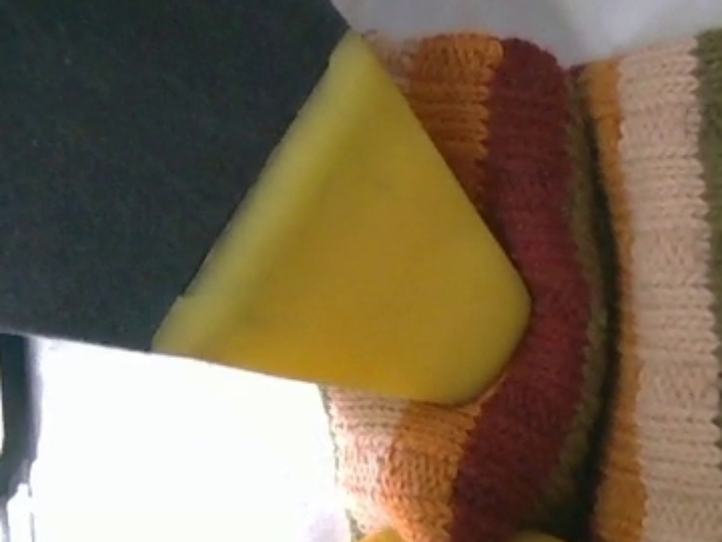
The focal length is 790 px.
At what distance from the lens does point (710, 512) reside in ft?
0.265

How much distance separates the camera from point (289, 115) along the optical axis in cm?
7.1

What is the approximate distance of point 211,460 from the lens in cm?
18.3

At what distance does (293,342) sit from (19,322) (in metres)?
0.024

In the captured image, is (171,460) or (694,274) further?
(171,460)

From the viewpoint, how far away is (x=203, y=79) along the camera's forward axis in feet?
0.217

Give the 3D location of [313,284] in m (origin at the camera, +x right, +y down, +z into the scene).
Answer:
(-0.004, 0.001, 0.077)

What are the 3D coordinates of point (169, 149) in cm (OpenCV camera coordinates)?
(-1.6, -1.0, 6.7)

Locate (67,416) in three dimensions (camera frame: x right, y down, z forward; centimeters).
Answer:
(-9.7, 4.8, 27.1)

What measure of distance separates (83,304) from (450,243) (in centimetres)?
3.6

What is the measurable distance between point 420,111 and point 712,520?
0.058 meters

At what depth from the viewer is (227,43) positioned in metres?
0.066

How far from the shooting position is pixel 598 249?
0.314 feet

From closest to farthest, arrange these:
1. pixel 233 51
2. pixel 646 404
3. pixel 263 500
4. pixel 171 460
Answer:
pixel 233 51
pixel 646 404
pixel 263 500
pixel 171 460

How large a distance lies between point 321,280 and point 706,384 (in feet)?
0.144

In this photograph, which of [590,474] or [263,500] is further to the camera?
[263,500]

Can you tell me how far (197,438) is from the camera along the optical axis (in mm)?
190

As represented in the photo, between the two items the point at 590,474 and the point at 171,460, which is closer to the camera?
the point at 590,474

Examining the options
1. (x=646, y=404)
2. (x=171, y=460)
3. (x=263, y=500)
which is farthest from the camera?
(x=171, y=460)

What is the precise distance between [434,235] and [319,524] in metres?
0.083

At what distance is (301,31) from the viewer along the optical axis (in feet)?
0.226

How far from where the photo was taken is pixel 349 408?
3.87 inches
